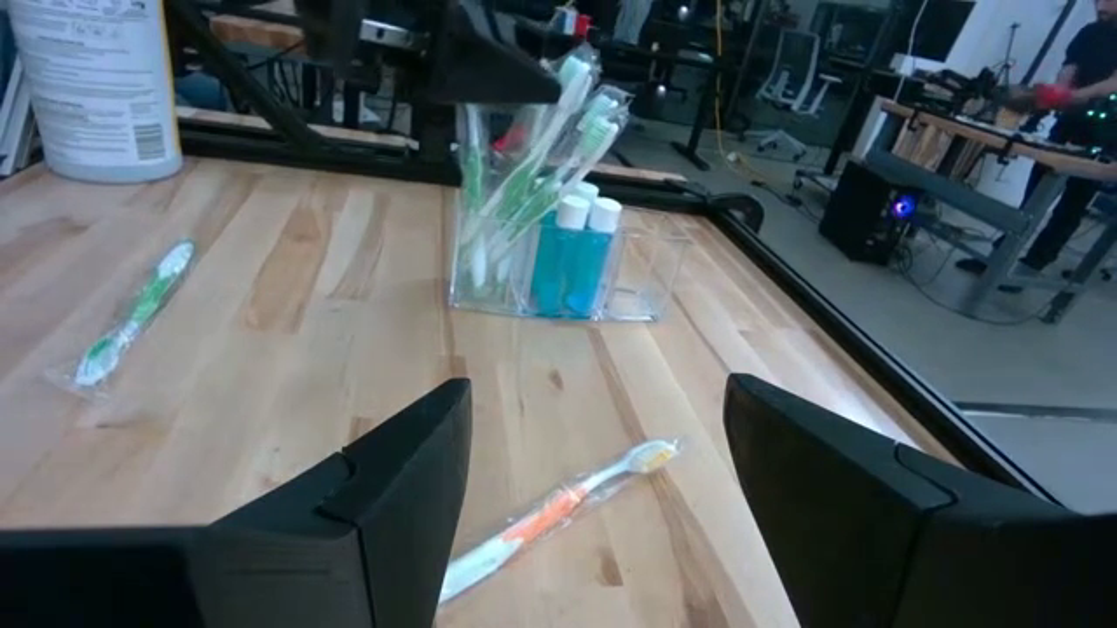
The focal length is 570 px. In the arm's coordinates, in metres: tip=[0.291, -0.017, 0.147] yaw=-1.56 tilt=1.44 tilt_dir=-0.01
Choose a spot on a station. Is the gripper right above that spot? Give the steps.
Station: pixel (594, 438)
Going straight down, the gripper lands: below the image
Error right in the image ≈ 0.038 m
Error up in the image ≈ 0.180 m
Image right, in the arm's axes = (cos(yaw), sin(yaw)) = (cos(-1.56), sin(-1.56)) = (0.011, -1.000)
Image up, in the arm's axes = (-sin(yaw), cos(yaw)) = (1.000, 0.011)
Move = error right × image right + error up × image up = 0.038 × (0.011, -1.000) + 0.180 × (1.000, 0.011) = (0.180, -0.036) m
Goal = tip + move = (0.291, -0.017) + (0.180, -0.036) = (0.471, -0.053) m
Distance to move = √(0.180² + (-0.036)²) = 0.184 m
Lined up (within 0.02 m)? 0.184 ≥ 0.02, so no
